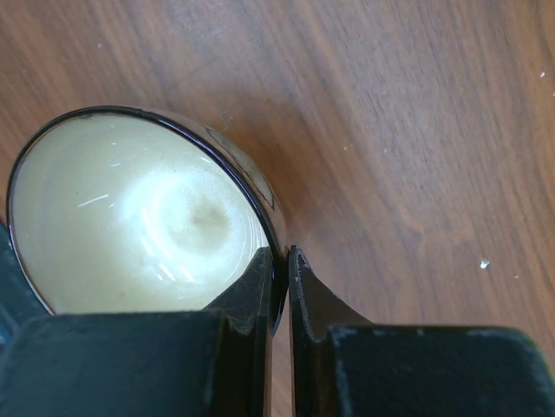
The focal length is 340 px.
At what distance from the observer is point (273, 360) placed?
24.6 centimetres

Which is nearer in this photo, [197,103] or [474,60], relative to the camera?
[474,60]

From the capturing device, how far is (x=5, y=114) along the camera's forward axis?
0.684 feet

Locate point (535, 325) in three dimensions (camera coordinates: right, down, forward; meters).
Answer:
(0.157, 0.069, 0.210)

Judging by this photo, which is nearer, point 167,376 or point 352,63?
point 167,376

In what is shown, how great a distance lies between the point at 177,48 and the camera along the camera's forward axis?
18.3 centimetres

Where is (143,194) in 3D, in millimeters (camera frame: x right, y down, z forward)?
(-76, -11, 184)

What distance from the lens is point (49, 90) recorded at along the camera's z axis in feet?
0.656

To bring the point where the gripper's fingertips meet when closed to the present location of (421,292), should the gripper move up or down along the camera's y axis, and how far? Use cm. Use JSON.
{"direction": "down", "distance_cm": 3.1}

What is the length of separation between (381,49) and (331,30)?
0.027 m

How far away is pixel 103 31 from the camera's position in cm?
18.5

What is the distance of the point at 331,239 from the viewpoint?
0.208 metres

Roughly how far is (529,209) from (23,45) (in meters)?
0.300

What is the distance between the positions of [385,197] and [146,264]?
0.142 m

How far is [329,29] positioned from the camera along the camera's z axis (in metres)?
0.171

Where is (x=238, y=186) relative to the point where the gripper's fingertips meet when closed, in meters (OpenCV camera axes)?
(-0.015, -0.028, -0.027)

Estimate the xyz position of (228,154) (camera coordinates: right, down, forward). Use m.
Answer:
(-0.021, -0.022, 0.128)

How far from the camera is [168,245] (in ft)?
0.641

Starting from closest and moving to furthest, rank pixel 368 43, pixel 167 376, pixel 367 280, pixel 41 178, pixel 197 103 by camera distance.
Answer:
pixel 167 376, pixel 41 178, pixel 368 43, pixel 197 103, pixel 367 280

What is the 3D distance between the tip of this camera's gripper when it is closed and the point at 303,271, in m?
0.039

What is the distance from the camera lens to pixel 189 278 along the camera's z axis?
196 mm

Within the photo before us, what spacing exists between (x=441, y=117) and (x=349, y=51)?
2.32 inches

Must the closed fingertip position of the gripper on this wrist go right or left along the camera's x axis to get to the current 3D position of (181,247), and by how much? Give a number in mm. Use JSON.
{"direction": "left", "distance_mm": 58}

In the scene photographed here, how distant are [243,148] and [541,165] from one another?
16.2 cm

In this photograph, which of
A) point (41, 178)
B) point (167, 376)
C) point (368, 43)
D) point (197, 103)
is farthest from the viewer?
point (197, 103)

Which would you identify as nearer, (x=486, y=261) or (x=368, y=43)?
(x=368, y=43)

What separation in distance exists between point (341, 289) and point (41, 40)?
0.229 meters
